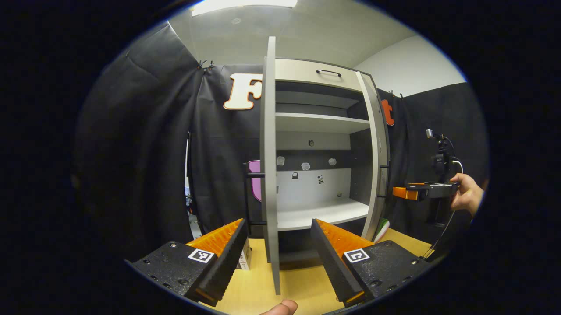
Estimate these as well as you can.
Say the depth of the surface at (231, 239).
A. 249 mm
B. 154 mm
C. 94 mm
C.
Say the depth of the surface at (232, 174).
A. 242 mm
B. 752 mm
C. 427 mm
B.
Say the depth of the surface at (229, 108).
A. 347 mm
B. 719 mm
B.
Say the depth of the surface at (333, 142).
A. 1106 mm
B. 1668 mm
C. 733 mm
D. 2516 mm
C.
